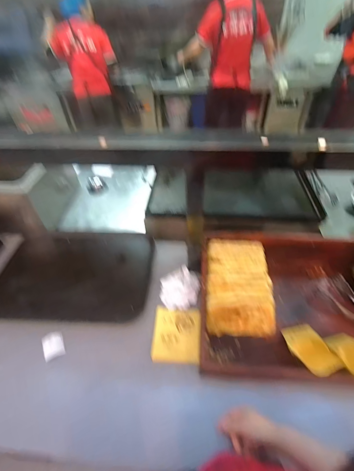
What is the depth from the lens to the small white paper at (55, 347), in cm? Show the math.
Edge pixels: (50, 333), (55, 358)
Physical size across the line of sight ≈ 6.9 cm
Size in pixels = sqrt((55 - 50)^2 + (358 - 333)^2) = 25 px
Focal length ≈ 250 px
Depth = focal length * physical size / size in pixels = 250 * 6.9 / 25 = 69.0 cm
